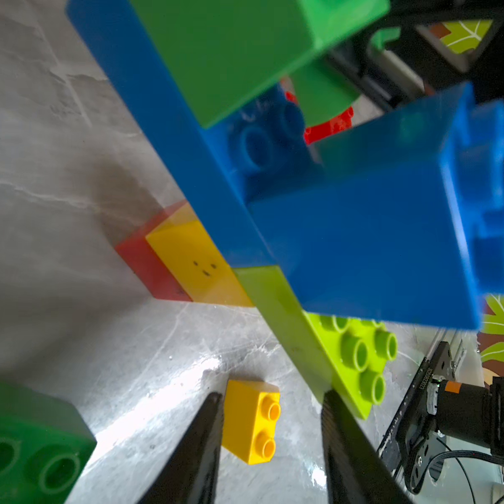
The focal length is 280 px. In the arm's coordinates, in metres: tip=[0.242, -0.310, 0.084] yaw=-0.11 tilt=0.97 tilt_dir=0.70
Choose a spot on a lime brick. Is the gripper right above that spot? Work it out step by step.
Lime brick: at (355, 353)
Where the gripper would land: (173, 372)
Error right in the image ≈ 0.008 m
Error up in the image ≈ 0.019 m
Image right, in the arm's axes = (cos(yaw), sin(yaw)) = (cos(-0.11), sin(-0.11)) = (0.994, -0.110)
Image up, in the arm's axes = (-sin(yaw), cos(yaw)) = (0.110, 0.994)
Move = error right · image right + error up · image up = 0.008 · (0.994, -0.110) + 0.019 · (0.110, 0.994) = (0.010, 0.018) m
New position = tip + move = (0.242, -0.310) + (0.010, 0.018) = (0.252, -0.292) m
Distance to move = √(0.010² + 0.018²) = 0.021 m
Lined up (within 0.02 m)? 0.021 ≥ 0.02, so no
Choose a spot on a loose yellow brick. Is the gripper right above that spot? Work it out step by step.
Loose yellow brick: at (253, 419)
Where the gripper would land: (173, 372)
Error right in the image ≈ 0.033 m
Error up in the image ≈ -0.023 m
Image right, in the arm's axes = (cos(yaw), sin(yaw)) = (cos(-0.11), sin(-0.11)) = (0.994, -0.110)
Image up, in the arm's axes = (-sin(yaw), cos(yaw)) = (0.110, 0.994)
Move = error right · image right + error up · image up = 0.033 · (0.994, -0.110) + (-0.023) · (0.110, 0.994) = (0.030, -0.026) m
New position = tip + move = (0.242, -0.310) + (0.030, -0.026) = (0.272, -0.336) m
Distance to move = √(0.030² + (-0.026)²) = 0.040 m
Lined up (within 0.02 m)? 0.040 ≥ 0.02, so no
